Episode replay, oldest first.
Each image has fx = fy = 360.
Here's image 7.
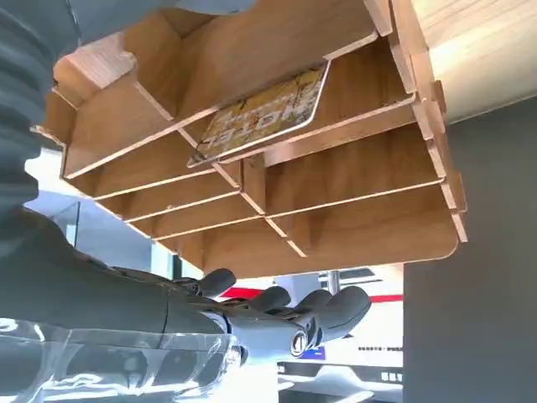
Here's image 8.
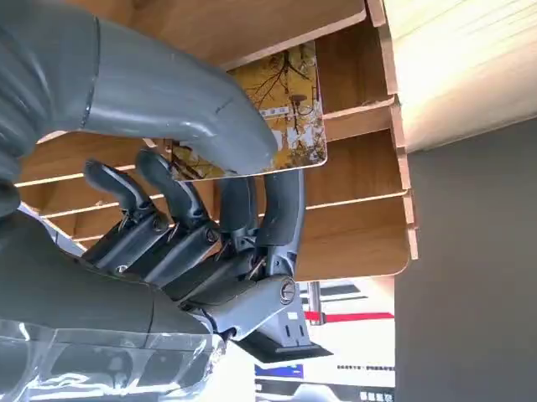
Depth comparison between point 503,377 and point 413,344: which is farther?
point 413,344
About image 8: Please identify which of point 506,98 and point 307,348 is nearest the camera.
point 506,98
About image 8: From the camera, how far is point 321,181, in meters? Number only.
0.22
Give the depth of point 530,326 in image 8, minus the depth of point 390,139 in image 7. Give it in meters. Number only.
0.04
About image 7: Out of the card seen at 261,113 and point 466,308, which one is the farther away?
point 466,308
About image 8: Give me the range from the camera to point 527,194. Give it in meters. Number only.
0.28
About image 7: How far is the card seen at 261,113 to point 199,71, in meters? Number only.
0.06
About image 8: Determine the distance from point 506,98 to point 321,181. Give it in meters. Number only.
0.18
